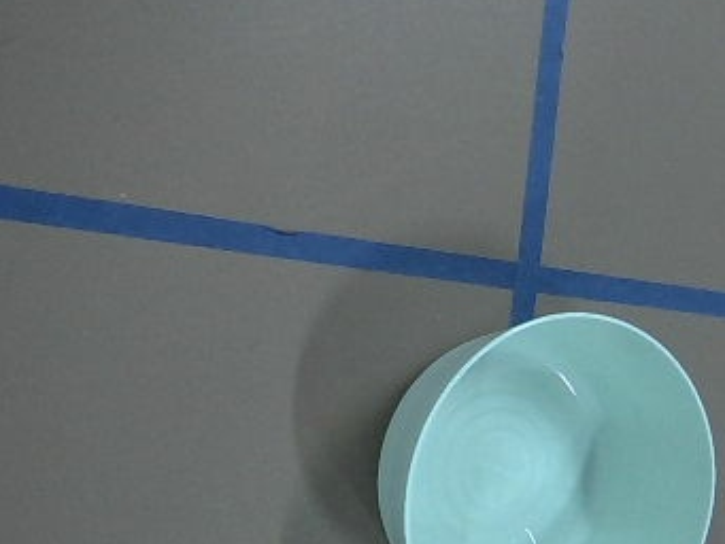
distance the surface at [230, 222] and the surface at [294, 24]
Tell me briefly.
Roughly 7 cm in a straight line.
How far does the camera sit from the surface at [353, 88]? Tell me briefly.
Estimated at 33 cm.
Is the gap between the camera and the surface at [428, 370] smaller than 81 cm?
Yes.
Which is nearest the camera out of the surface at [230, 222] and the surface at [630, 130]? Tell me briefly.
That would be the surface at [230, 222].
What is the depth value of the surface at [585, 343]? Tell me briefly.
Maybe 33 cm.
